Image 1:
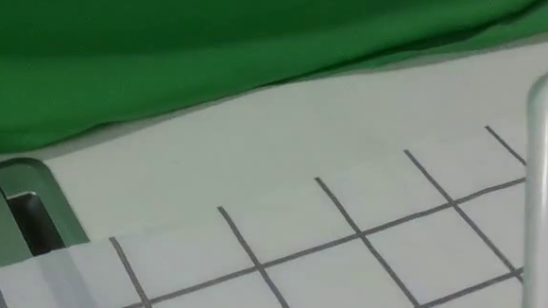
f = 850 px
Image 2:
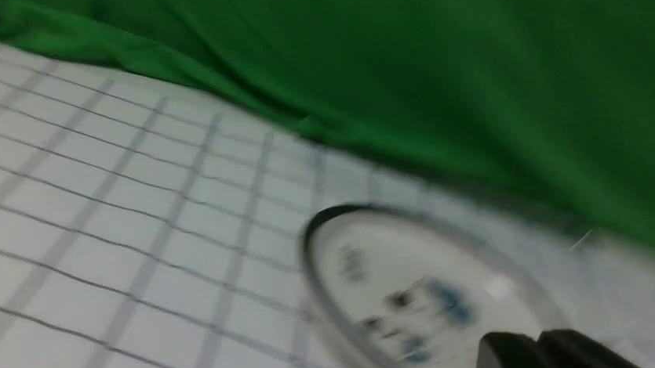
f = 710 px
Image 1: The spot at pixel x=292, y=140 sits 38.1 centimeters from the camera.
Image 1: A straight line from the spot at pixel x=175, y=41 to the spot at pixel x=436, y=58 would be 14.9 centimeters long.
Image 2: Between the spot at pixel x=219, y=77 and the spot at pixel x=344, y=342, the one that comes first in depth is the spot at pixel x=344, y=342.
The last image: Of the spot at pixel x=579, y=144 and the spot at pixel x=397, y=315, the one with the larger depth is the spot at pixel x=579, y=144.
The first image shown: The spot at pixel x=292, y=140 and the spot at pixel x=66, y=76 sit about 10.4 centimeters from each other.
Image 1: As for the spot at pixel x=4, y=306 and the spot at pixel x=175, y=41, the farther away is the spot at pixel x=175, y=41.
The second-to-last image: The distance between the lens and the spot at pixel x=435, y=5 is 44.3 centimeters.
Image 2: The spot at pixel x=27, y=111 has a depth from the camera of 49.0 centimeters.
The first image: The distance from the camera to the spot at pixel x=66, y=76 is 34.0 centimeters.
